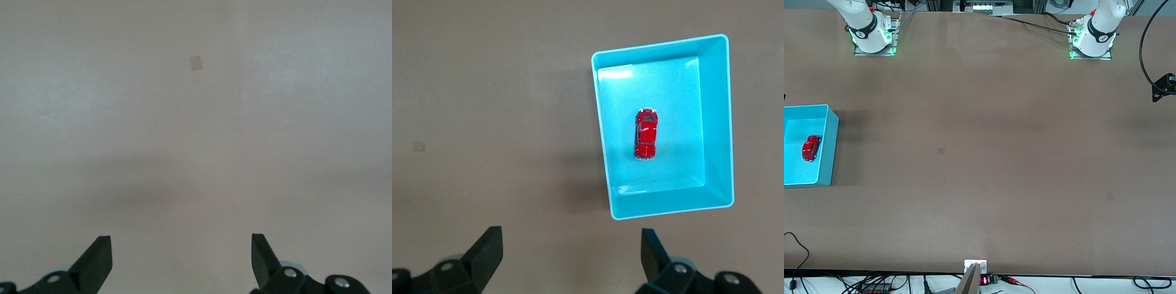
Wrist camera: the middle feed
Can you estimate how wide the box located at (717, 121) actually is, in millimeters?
258
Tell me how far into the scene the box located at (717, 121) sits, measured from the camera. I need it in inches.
18
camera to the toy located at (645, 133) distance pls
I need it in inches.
20
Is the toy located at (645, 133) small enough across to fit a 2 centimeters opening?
No.
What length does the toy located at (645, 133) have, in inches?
4
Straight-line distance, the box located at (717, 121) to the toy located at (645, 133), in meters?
0.14
